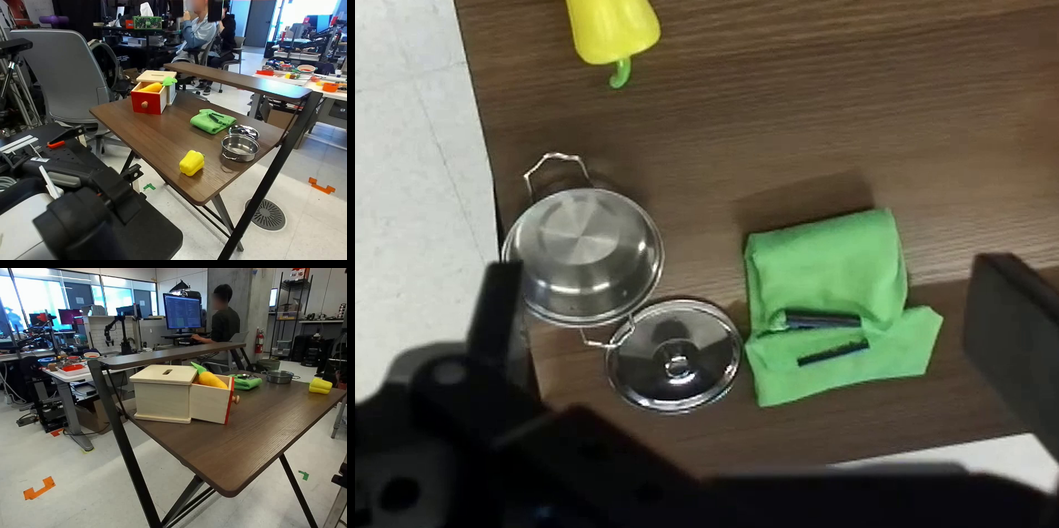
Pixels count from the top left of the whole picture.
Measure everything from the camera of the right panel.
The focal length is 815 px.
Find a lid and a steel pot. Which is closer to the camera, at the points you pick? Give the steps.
Lid: at (667, 390), depth ≈ 59.8 cm
Steel pot: at (583, 252), depth ≈ 54.2 cm
Comparison: 54.2 < 59.8
Closer: steel pot
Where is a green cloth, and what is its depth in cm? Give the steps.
Location: (825, 269)
Edge pixels: (751, 322), (908, 289)
Apparent size = sqrt((908 - 751)^2 + (322 - 289)^2) = 160 px
Actual size ≈ 10.9 cm
Depth = focal length * actual size / apparent size = 815 * 10.9 / 160 = 55.5 cm
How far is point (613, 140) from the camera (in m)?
0.516
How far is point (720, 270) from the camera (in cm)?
56.0
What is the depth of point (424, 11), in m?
1.210
